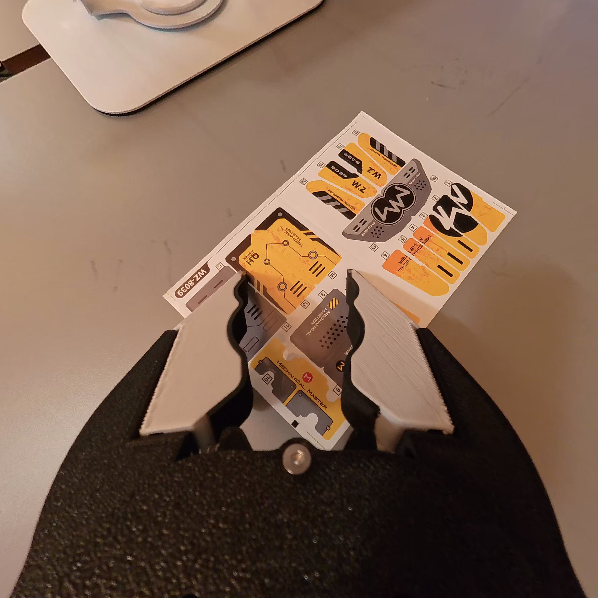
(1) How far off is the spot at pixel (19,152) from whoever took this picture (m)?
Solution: 0.180
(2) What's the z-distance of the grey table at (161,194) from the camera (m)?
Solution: 0.171
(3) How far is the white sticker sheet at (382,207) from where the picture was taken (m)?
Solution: 0.168
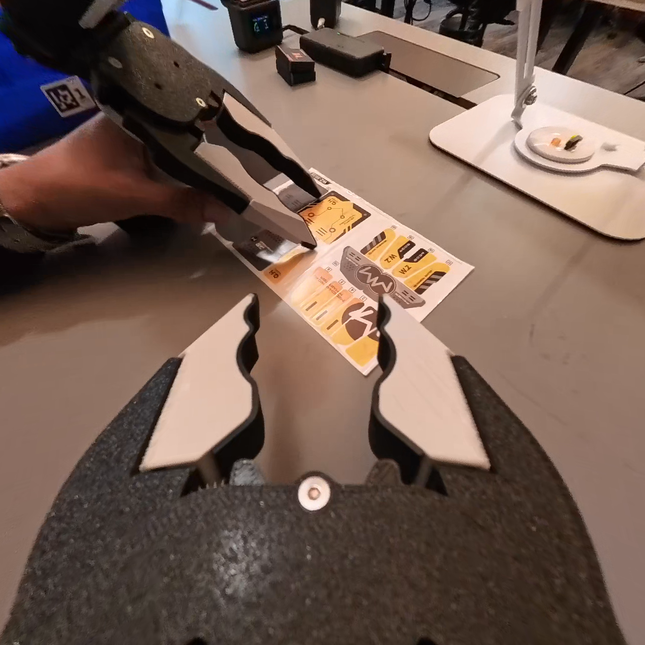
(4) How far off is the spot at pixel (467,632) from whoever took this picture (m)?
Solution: 0.037
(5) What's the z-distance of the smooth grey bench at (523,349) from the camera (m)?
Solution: 0.181
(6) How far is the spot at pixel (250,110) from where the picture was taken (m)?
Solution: 0.207
